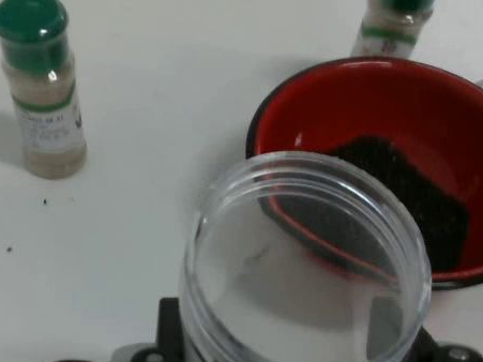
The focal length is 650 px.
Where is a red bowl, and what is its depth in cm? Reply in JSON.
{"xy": [454, 131], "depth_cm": 37.3}
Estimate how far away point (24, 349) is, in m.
0.331
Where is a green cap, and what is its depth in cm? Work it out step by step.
Pixel: (30, 27)
Endpoints: (0, 37), (64, 37)
Apparent size = 64 − 0 = 64 px
Physical size ≈ 3.0 cm
Distance from the camera = focal length × physical size / apparent size = 650 × 3.0 / 64 = 30.5 cm
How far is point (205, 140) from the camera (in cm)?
41.3
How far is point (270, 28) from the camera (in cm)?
47.5
